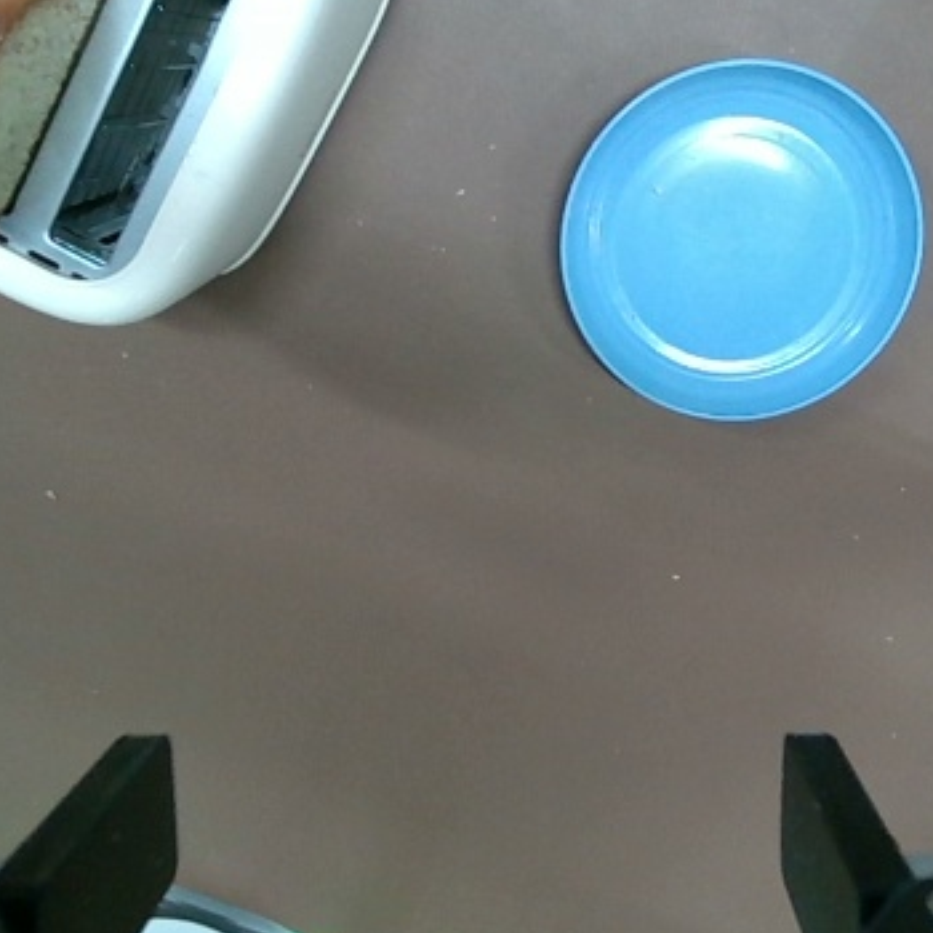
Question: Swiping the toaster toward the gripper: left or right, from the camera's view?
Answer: Right

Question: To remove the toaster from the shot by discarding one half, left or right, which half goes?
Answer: Left

